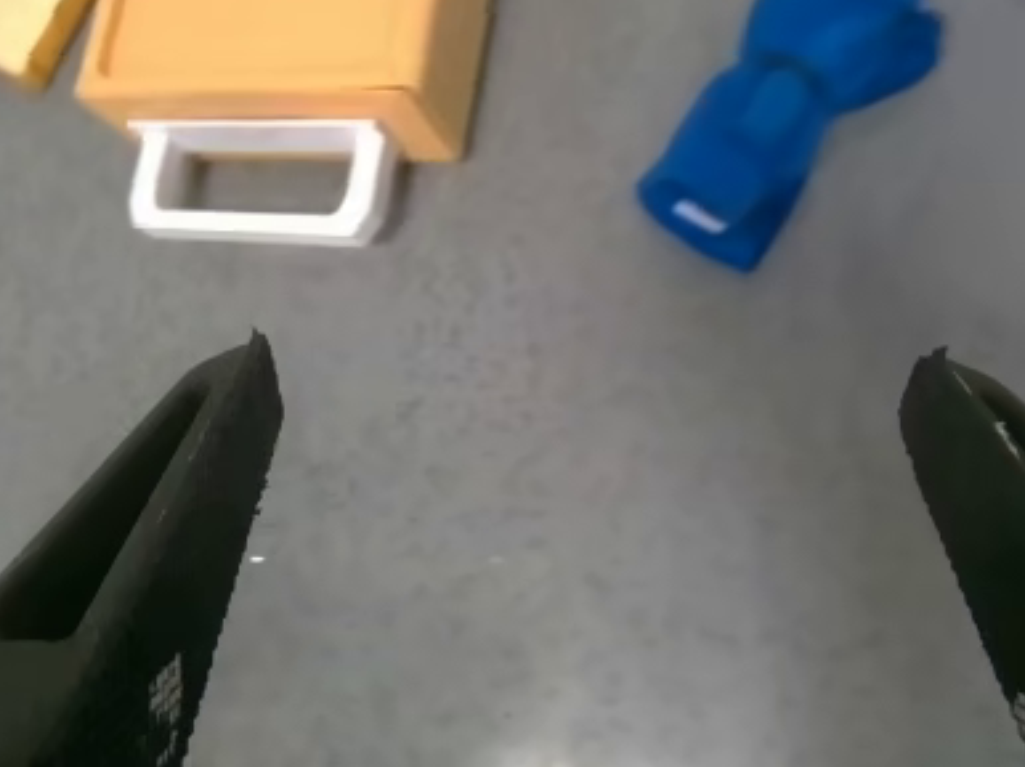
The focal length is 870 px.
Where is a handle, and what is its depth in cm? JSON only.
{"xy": [173, 139], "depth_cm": 46.7}
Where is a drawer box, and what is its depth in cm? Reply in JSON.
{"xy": [261, 22], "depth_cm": 42.9}
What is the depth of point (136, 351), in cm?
50.0
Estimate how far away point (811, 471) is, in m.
0.39
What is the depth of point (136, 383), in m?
0.50
